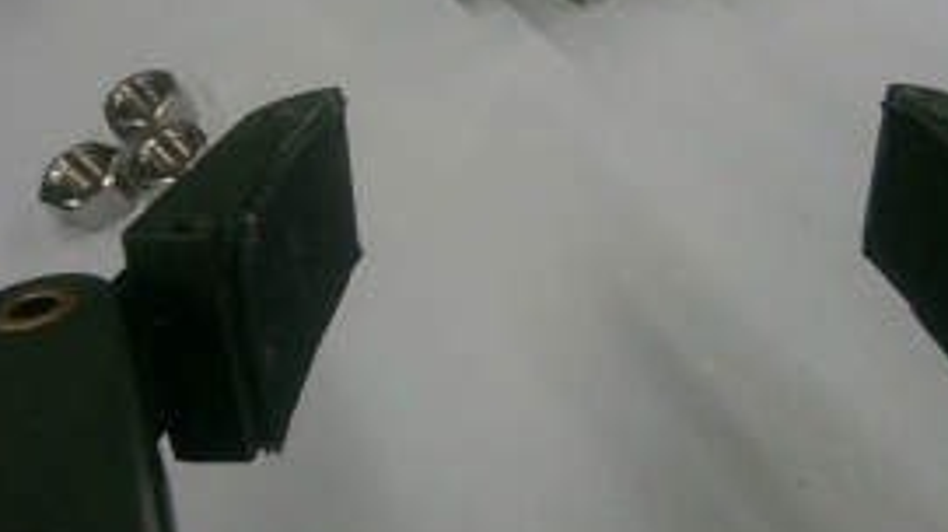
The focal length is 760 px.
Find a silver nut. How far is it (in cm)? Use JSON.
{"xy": [89, 187], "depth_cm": 19.6}
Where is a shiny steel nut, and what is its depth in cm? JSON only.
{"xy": [169, 148], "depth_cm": 20.3}
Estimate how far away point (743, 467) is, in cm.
14.7
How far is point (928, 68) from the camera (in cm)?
19.9
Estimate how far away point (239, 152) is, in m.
0.083
